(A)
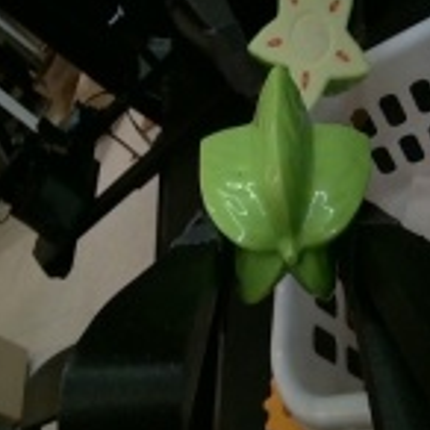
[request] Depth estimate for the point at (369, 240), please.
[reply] 10.4 centimetres.
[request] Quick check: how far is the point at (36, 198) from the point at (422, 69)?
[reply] 55.1 centimetres.
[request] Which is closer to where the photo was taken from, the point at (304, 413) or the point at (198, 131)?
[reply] The point at (304, 413).
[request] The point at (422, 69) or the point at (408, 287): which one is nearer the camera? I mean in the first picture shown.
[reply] The point at (408, 287).
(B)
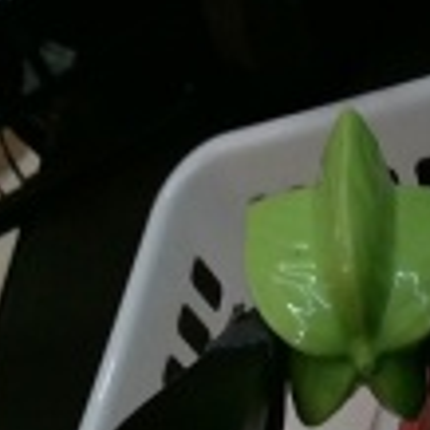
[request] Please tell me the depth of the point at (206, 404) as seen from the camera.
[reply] 9.4 centimetres.
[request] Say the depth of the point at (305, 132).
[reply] 33.2 centimetres.
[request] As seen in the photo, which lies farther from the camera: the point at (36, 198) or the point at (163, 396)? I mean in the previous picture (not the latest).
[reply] The point at (36, 198).
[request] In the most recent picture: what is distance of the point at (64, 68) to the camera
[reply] 73.0 centimetres.
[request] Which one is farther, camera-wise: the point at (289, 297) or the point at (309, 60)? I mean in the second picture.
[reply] The point at (309, 60).
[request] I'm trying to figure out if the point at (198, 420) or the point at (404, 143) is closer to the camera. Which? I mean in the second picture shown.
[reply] The point at (198, 420).
